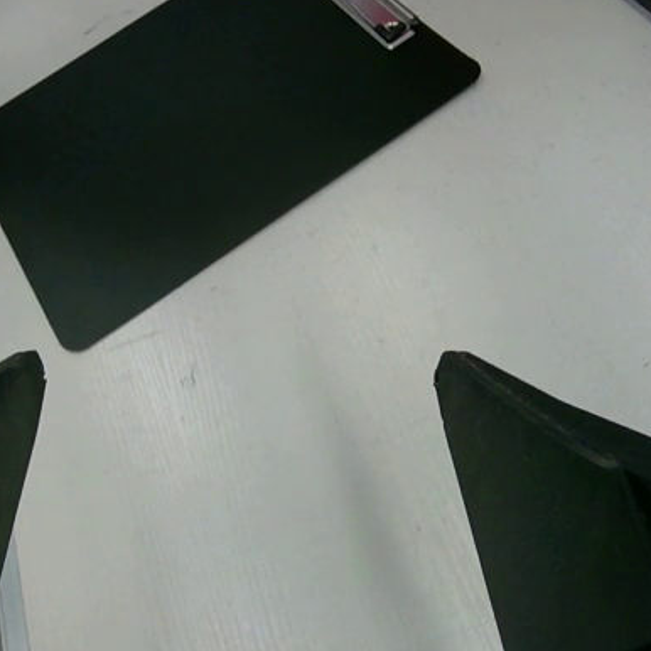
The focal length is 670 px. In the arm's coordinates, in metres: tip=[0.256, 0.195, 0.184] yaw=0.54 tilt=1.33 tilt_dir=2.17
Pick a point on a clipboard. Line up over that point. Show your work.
Clipboard: at (176, 139)
Spot straight below the gripper: (327, 501)
Offset right in the picture ≈ -0.086 m
Offset up in the picture ≈ 0.232 m
Picture right, in the arm's axes = (cos(yaw), sin(yaw)) = (cos(0.54), sin(0.54)) = (0.858, 0.514)
Picture up, in the arm's axes = (-sin(yaw), cos(yaw)) = (-0.514, 0.858)
Move = offset right × picture right + offset up × picture up = -0.086 × (0.858, 0.514) + 0.232 × (-0.514, 0.858) = (-0.193, 0.155) m
Goal = tip + move = (0.256, 0.195) + (-0.193, 0.155) = (0.063, 0.350) m
Distance to move = √((-0.193)² + 0.155²) = 0.248 m
Lined up before the move (within 0.02 m)? 0.248 ≥ 0.02, so no
